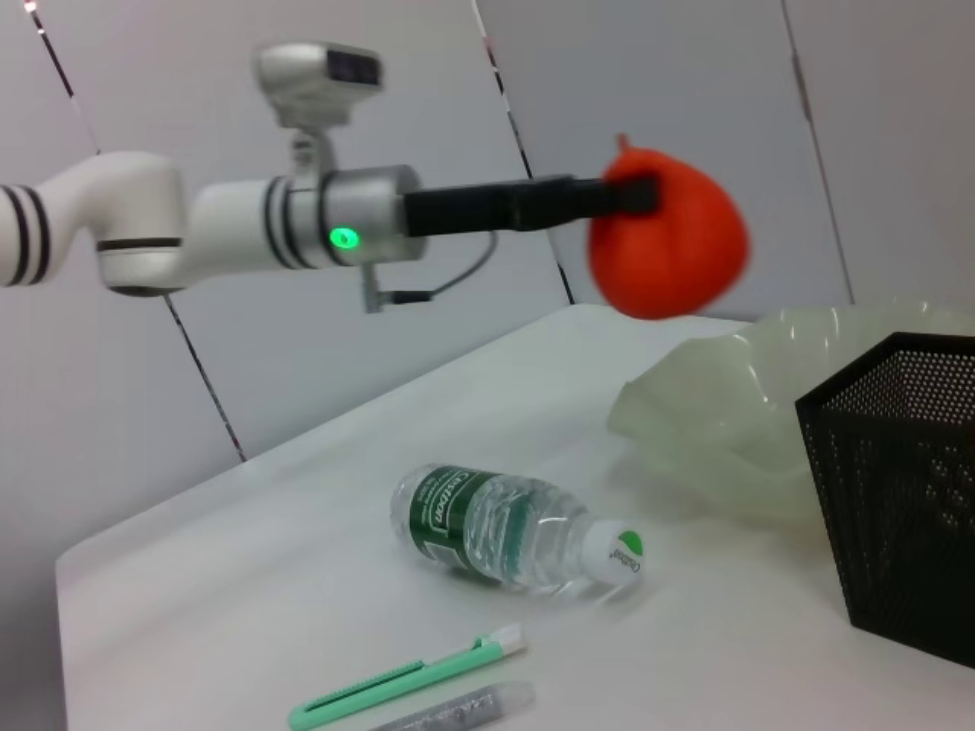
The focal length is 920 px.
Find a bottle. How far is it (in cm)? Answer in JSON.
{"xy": [509, 529], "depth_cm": 50.4}
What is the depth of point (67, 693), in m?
0.597
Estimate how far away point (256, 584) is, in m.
0.654
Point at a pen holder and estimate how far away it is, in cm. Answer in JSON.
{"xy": [888, 427], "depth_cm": 33.7}
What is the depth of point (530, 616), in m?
0.500
